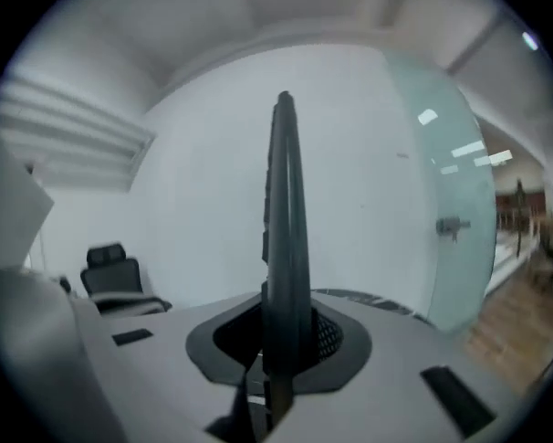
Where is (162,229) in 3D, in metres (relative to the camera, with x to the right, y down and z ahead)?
(-0.930, 0.063, 0.948)

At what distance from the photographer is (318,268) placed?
0.695m

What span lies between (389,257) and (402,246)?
102mm

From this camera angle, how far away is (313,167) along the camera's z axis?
68.8cm

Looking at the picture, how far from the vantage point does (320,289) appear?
0.691m

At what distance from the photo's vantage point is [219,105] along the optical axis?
31.86 inches

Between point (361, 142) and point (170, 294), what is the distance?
181.6 cm

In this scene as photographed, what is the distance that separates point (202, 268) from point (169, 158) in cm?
92.5

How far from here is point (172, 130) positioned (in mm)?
917

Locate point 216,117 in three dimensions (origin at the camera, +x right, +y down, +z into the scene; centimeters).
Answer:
(-43.0, -74.6, 81.3)

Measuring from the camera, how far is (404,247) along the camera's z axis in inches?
22.84

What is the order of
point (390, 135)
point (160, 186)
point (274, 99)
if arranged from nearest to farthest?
point (390, 135) < point (274, 99) < point (160, 186)

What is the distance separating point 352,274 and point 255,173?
2.551 feet

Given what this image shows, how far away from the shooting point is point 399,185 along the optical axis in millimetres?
583

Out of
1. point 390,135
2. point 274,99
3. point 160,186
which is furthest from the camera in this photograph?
point 160,186

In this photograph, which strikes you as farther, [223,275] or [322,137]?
[223,275]

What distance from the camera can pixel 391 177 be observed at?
0.593 m

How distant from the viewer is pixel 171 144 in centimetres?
91.8

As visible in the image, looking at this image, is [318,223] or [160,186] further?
[160,186]

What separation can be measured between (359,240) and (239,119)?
1.030 meters

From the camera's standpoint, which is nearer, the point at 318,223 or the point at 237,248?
the point at 318,223

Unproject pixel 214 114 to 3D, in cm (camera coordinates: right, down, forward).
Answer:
(-45.1, -77.9, 81.7)

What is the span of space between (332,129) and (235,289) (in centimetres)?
111.6
